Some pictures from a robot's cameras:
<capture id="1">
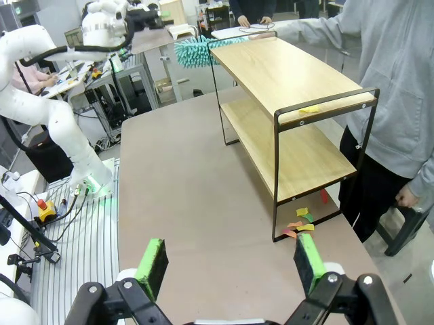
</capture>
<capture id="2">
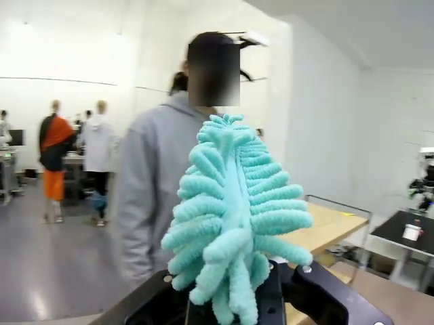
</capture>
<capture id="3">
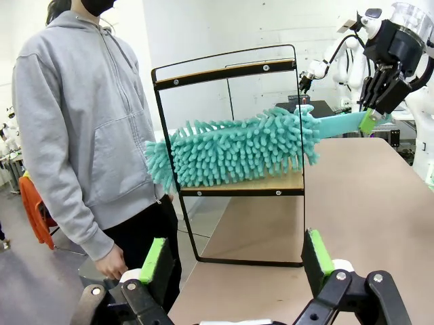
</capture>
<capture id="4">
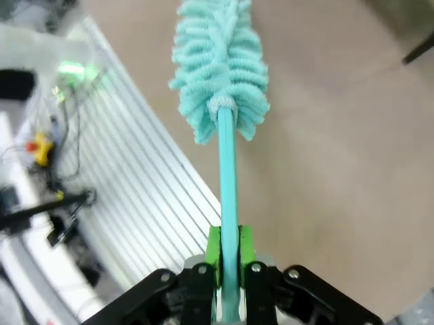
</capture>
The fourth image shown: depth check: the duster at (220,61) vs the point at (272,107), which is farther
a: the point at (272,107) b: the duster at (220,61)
a
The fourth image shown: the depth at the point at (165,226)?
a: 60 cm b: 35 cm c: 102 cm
a
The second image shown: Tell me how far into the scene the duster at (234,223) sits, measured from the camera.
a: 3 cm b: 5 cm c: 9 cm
c
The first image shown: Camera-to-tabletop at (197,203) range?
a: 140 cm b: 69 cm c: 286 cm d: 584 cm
b
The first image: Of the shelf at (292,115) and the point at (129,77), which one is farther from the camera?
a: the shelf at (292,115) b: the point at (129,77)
b
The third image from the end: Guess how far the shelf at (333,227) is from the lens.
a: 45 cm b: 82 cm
a
